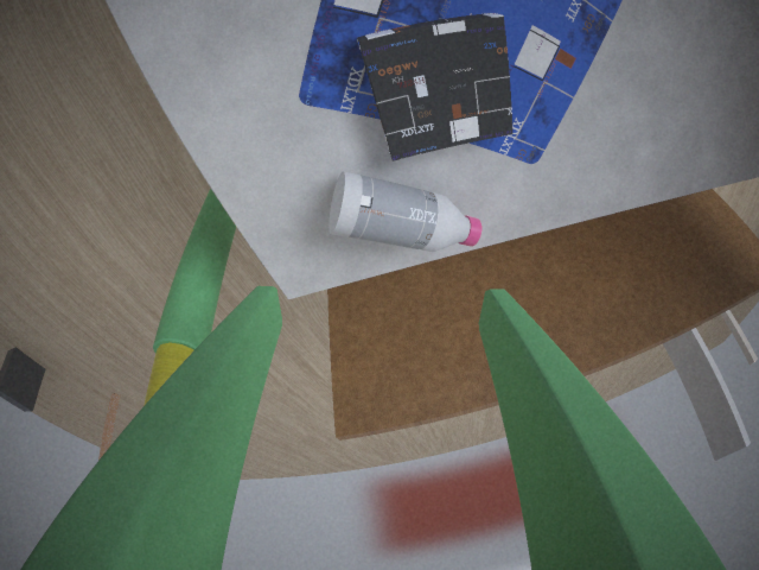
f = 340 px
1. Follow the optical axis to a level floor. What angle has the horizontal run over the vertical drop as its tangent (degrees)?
49 deg
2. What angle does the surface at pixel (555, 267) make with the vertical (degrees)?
0 deg
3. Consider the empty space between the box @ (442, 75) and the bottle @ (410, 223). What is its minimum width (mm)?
20 millimetres
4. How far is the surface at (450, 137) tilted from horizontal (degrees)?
0 deg
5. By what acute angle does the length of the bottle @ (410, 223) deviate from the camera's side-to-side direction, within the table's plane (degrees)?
19 deg
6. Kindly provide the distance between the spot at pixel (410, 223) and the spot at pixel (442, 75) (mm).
127 millimetres
